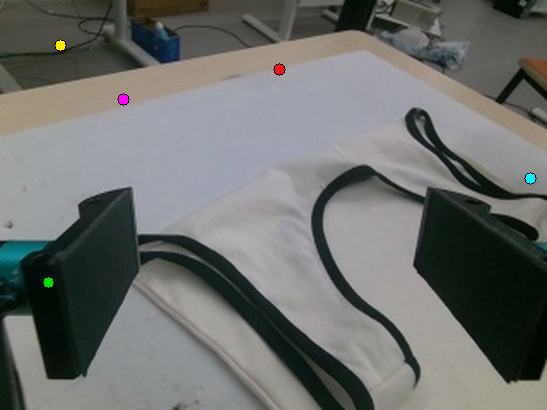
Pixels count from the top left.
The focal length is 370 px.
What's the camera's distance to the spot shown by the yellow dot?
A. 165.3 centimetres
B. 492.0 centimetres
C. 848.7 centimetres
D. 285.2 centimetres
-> A
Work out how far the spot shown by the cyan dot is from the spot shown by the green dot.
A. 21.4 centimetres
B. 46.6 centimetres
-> B
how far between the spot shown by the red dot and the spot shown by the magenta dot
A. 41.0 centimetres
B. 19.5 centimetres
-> B
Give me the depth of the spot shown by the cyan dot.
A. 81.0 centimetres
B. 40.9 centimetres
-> B
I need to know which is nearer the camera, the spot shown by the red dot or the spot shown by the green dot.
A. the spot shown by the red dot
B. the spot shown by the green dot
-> B
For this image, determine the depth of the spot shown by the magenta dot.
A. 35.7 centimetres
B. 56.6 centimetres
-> A
